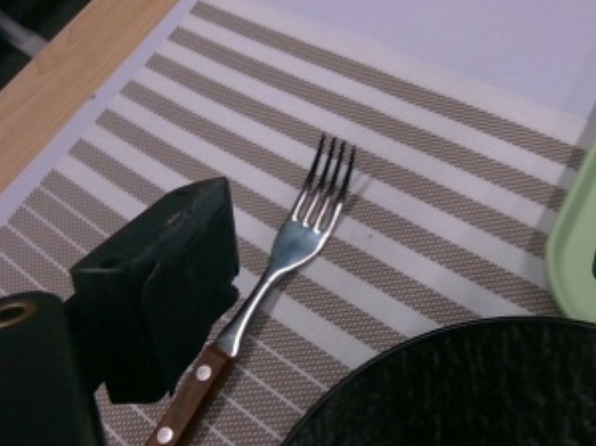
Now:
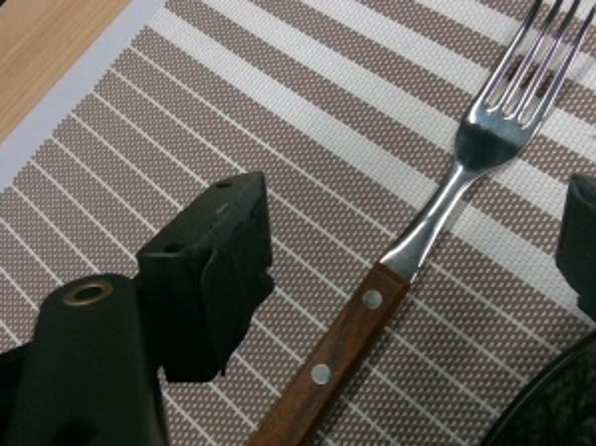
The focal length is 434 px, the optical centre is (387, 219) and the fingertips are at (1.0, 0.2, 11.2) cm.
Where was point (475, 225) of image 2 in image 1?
[287, 309]
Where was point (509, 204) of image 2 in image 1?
[310, 290]
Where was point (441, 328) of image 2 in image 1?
[261, 390]
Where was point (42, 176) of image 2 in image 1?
out of view
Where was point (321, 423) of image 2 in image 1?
out of view
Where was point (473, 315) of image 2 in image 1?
[284, 377]
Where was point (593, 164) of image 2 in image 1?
[369, 256]
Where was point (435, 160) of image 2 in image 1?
[261, 261]
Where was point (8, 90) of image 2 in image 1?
out of view
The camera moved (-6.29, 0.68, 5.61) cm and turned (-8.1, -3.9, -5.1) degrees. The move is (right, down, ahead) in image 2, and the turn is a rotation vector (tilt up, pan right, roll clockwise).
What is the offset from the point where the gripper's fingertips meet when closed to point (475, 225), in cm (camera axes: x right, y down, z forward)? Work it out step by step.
In image 1: (287, 309)
Lens distortion: small
With the camera's turn undone = (287, 309) rotated by (8.1, 3.9, 5.1) degrees = (314, 238)
Shift in x = 314 - 475 = -161 px
Pixels from centre = 314 - 387 = -73 px
Depth = (focal length * move right - pixels from centre * move ahead) / shift = (434 * (-6.29) - (-73) * 5.61) / (-161) = (-2729.86 - (-409.53)) / (-161) = -2320.33 / (-161) = 14.4 cm
Right of the camera = (x - centre x) * depth / focal length = (475 - 387) * 14.4 / 434 = 2.9 cm
Down from the camera = (y - centre y) * depth / focal length = (225 - 219) * 14.4 / 434 = 0.2 cm
From the fingertips = (right, down, depth) - fingertips = (2.9, 0.2, 14.4) - (1.0, 0.2, 11.2) = (1.9, 0.0, 3.2) cm
Between the fingers? no
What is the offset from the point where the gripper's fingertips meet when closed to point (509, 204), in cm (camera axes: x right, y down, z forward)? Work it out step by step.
In image 1: (310, 290)
Lens distortion: small
With the camera's turn undone = (310, 290) rotated by (8.1, 3.9, 5.1) degrees = (338, 222)
Shift in x = 338 - 509 = -171 px
Pixels from centre = 338 - 387 = -49 px
Depth = (focal length * move right - pixels from centre * move ahead) / shift = (434 * (-6.29) - (-49) * 5.61) / (-171) = (-2729.86 - (-274.89)) / (-171) = -2454.97 / (-171) = 14.4 cm
Right of the camera = (x - centre x) * depth / focal length = (509 - 387) * 14.4 / 434 = 4.0 cm
Down from the camera = (y - centre y) * depth / focal length = (204 - 219) * 14.4 / 434 = -0.5 cm
From the fingertips = (right, down, depth) - fingertips = (4.0, -0.5, 14.4) - (1.0, 0.2, 11.2) = (3.0, -0.7, 3.2) cm
Between the fingers? no
